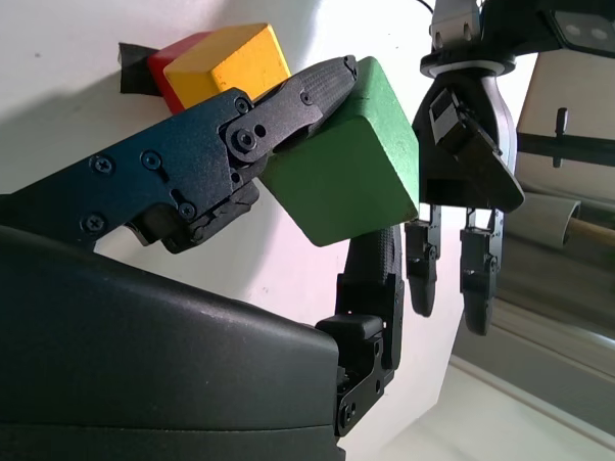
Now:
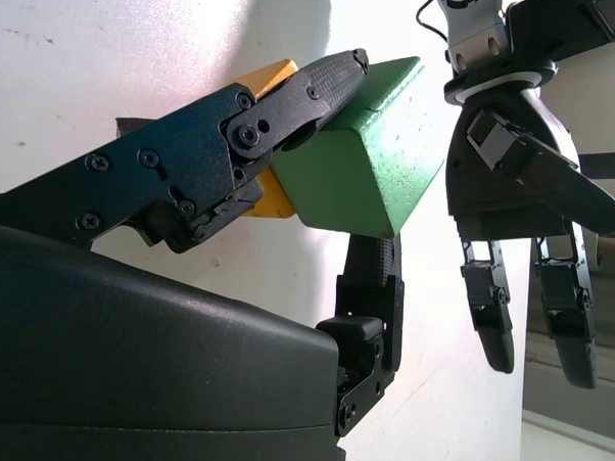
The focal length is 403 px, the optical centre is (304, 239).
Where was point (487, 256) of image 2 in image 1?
[428, 217]
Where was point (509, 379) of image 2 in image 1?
[444, 327]
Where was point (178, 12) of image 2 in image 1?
out of view
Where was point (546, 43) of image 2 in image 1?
[510, 39]
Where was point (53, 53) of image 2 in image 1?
out of view
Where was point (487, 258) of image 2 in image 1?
[427, 219]
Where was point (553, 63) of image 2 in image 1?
[515, 58]
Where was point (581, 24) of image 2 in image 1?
[540, 29]
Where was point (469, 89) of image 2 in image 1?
[441, 66]
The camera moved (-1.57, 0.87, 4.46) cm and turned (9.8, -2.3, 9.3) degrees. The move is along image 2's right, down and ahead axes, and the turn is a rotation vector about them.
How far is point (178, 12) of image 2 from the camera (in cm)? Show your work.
In image 1: out of view, so can't triangulate
Depth ≈ 22.9 cm
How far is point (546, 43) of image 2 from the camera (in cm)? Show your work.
In image 1: (510, 39)
Lens distortion: small
Without the rotation = (510, 39) rotated by (-9.8, 2.3, -9.3) degrees = (487, 86)
Parallax in x = 487 - 546 = -59 px
Pixels from centre = 487 - 304 = 183 px
Depth = (focal length × move right - pixels from centre × move ahead) / parallax = (403 × (-1.57) - 183 × 4.46) / (-59) = (-632.71 - 816.18) / (-59) = -1448.89 / (-59) = 24.6 cm
